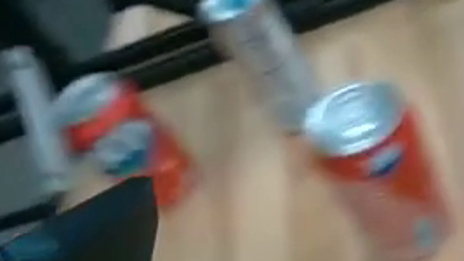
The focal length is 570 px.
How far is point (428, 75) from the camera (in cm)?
48.7
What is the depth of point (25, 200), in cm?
57.9
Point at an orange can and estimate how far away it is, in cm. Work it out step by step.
Position in the image: (360, 122)
Opposite edges: (337, 193), (424, 154)
Apparent size = √((424 − 337)² + (193 − 154)²) = 95 px
True size ≈ 5.4 cm
Distance = focal length × true size / apparent size = 570 × 5.4 / 95 = 32.4 cm
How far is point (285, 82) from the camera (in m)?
0.459
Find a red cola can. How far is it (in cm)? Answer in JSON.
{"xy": [113, 129], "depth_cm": 42.8}
